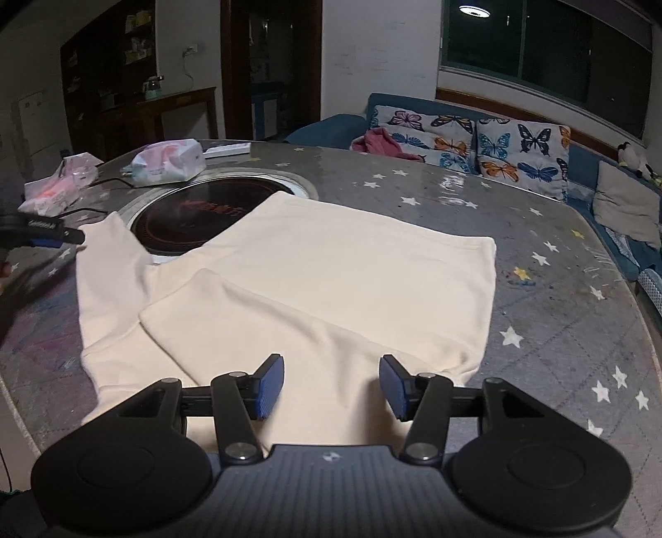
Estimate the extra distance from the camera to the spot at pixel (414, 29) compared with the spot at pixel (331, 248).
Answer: ~1.05m.
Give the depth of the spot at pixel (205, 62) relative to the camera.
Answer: ~1.84m.
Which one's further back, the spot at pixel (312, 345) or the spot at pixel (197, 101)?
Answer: The spot at pixel (197, 101).
